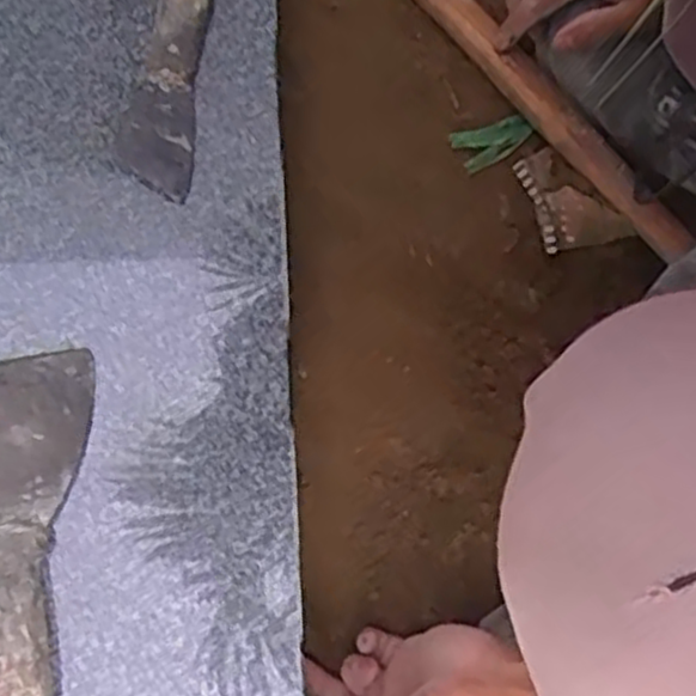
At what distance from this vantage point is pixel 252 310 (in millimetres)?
507

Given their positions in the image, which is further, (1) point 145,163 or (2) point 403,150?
(2) point 403,150

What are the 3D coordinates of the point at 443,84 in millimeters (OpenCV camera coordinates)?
(70, -195, 648)

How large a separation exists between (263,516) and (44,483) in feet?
0.39

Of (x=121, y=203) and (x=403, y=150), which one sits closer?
(x=121, y=203)

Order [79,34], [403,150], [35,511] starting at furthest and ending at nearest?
1. [403,150]
2. [79,34]
3. [35,511]

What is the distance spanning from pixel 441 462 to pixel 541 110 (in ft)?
0.83

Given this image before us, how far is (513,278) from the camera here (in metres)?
0.61

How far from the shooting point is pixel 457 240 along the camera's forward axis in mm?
623

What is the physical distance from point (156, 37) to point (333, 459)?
0.971 feet

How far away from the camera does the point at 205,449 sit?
0.49 meters

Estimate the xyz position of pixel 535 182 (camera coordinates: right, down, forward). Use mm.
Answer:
(128, -114, 613)

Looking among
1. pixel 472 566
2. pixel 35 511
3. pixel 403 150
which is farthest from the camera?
pixel 403 150

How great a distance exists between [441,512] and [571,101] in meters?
0.29

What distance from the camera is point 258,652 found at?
0.48m

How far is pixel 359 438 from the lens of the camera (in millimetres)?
603

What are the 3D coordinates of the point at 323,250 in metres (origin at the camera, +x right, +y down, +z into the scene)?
(-0.017, -0.068, 0.617)

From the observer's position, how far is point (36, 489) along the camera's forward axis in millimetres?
472

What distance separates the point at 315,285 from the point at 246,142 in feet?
0.41

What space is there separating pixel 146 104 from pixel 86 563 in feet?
0.87

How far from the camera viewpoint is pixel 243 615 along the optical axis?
485mm

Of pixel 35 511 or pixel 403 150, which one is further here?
pixel 403 150

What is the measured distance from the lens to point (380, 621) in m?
0.58
